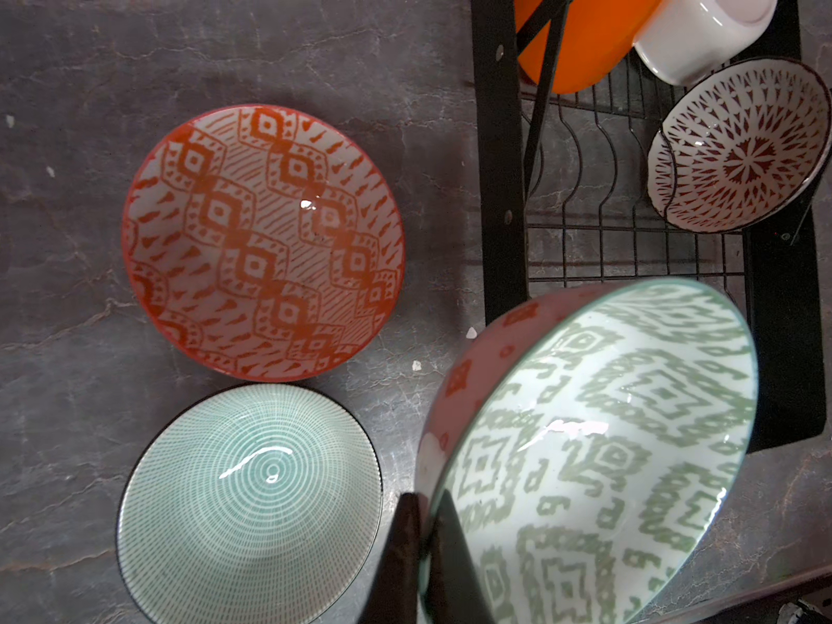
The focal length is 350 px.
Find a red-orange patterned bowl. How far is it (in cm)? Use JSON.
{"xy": [263, 244], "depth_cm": 19.9}
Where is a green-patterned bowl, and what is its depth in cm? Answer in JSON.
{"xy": [604, 449], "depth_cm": 14.0}
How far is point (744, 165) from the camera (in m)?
0.284
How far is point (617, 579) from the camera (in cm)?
12.9
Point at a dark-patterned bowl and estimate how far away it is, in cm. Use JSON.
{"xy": [744, 151], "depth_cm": 28.4}
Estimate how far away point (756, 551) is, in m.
0.355
